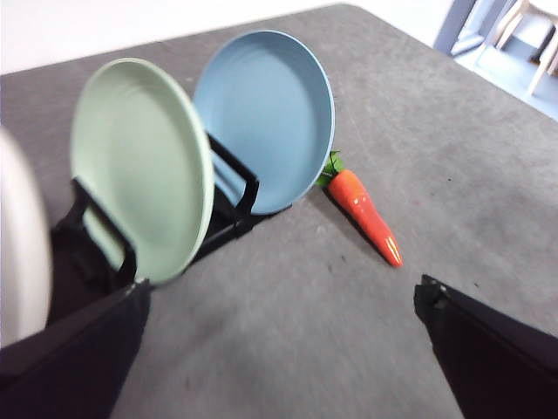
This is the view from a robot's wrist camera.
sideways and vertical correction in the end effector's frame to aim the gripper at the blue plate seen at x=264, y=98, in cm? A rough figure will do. Left 2 centimetres and up 3 centimetres
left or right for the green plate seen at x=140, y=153 Left
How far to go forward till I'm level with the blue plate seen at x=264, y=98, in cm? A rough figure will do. About 36 centimetres
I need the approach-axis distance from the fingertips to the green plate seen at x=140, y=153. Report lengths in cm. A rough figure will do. About 27 centimetres
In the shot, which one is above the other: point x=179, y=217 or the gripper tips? Point x=179, y=217
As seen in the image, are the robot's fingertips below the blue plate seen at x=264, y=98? Yes
